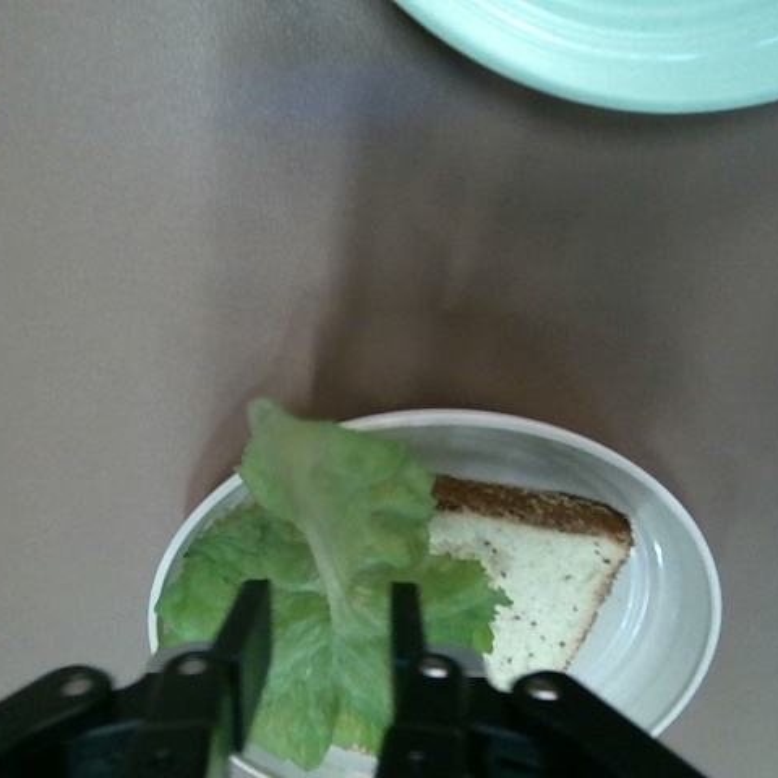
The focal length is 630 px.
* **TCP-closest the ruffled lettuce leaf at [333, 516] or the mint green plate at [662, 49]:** The ruffled lettuce leaf.
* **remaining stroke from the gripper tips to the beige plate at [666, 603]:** 2.1 inches.
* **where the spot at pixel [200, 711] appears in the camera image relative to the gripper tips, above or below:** Below.
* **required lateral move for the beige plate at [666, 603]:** Right.
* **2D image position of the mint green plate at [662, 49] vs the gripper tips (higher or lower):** Higher.
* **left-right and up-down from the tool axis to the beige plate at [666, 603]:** 4.5 inches to the right, 0.9 inches down.
